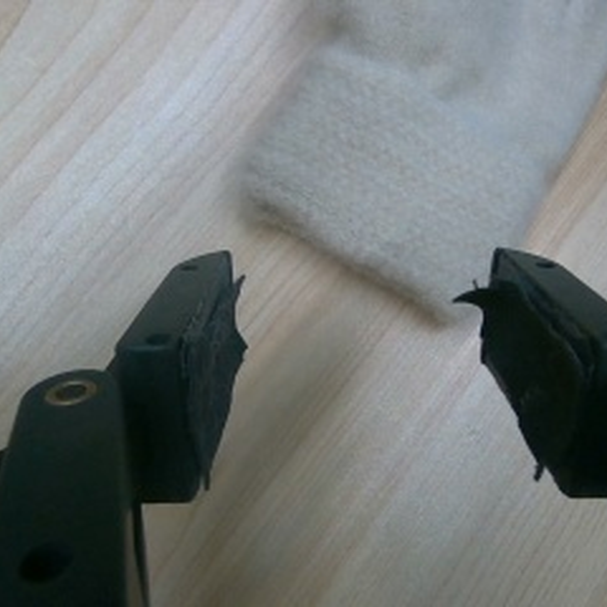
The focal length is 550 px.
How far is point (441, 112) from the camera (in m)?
0.147
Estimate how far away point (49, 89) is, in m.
0.148
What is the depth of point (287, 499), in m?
0.138
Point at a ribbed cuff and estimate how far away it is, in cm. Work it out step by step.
Position in the image: (385, 190)
Opposite edges: (278, 114), (506, 245)
Apparent span = sqrt((506 - 278)^2 + (245 - 114)^2) = 263 px
True span: about 7.0 cm
Distance from the camera = focal length * true span / apparent span = 550 * 7.0 / 263 = 14.6 cm
